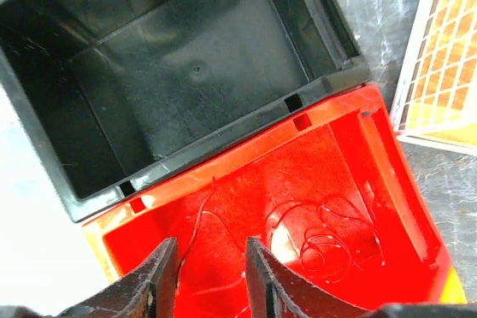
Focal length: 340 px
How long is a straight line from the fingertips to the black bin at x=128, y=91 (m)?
~0.141m
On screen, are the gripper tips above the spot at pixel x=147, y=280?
yes
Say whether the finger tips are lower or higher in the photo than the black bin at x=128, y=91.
lower
